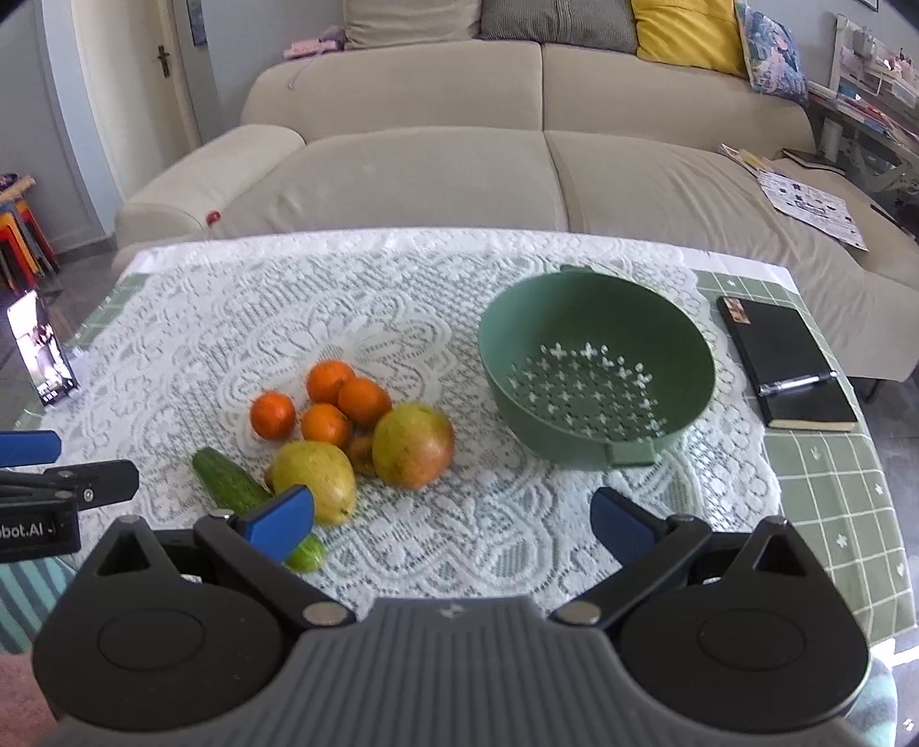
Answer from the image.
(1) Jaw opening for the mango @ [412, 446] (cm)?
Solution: About 6.4 centimeters across.
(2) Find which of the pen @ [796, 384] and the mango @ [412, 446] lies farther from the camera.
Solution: It would be the pen.
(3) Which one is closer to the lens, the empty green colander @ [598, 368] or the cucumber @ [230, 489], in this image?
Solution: Should be the cucumber.
